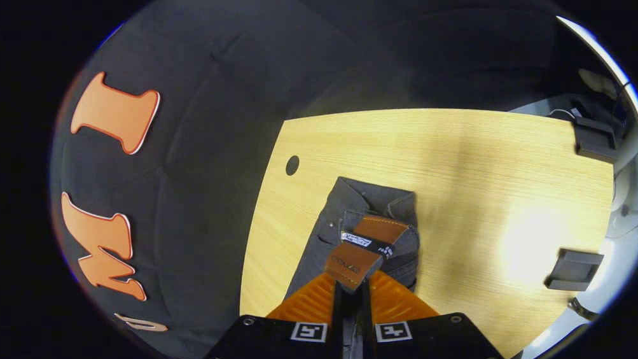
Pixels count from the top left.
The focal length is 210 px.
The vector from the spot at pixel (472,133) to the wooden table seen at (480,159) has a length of 5 cm.
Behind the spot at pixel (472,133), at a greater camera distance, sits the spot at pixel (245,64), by 16 cm.
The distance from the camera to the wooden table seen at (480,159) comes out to 20 cm.
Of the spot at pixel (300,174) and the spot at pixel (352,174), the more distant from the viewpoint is the spot at pixel (300,174).
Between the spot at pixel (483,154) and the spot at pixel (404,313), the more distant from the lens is the spot at pixel (483,154).
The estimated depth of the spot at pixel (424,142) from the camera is 27 cm.
